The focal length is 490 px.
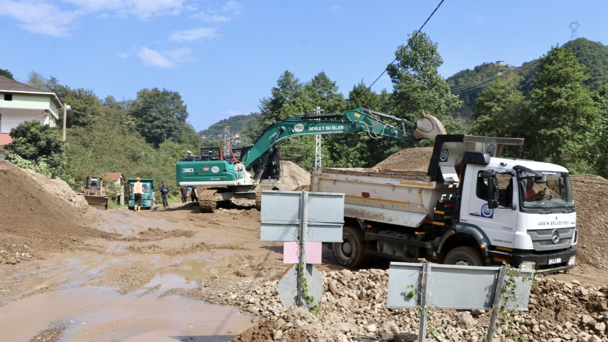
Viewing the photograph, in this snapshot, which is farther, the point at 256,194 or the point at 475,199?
the point at 256,194

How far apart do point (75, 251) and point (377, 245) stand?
7910 millimetres

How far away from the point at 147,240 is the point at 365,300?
8899mm

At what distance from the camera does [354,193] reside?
1083 cm

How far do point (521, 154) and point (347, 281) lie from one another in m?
16.4

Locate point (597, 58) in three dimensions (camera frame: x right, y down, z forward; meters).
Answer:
(39.68, -15.20, 66.81)

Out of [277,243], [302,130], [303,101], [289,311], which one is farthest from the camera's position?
[303,101]

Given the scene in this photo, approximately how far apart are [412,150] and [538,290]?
624 inches

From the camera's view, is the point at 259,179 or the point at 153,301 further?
the point at 259,179

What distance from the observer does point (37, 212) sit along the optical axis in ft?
52.2

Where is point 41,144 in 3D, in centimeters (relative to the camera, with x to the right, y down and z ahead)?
(-1434, -144, 2698)

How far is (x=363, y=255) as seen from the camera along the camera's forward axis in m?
10.7

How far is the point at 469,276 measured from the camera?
5242 millimetres

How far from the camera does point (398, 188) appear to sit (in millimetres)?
9750

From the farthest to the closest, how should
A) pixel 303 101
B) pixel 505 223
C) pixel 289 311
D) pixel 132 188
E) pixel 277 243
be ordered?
pixel 303 101 → pixel 132 188 → pixel 277 243 → pixel 505 223 → pixel 289 311

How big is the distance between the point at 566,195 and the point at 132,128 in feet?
195

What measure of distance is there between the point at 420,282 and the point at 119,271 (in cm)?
768

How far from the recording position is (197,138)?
77.9 m

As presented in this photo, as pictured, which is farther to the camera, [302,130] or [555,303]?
[302,130]

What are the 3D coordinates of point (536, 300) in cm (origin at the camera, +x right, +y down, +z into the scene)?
(339, 189, 721)

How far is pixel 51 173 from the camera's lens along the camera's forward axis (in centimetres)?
2597

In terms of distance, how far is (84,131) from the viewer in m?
50.6

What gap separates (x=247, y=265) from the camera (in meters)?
11.3
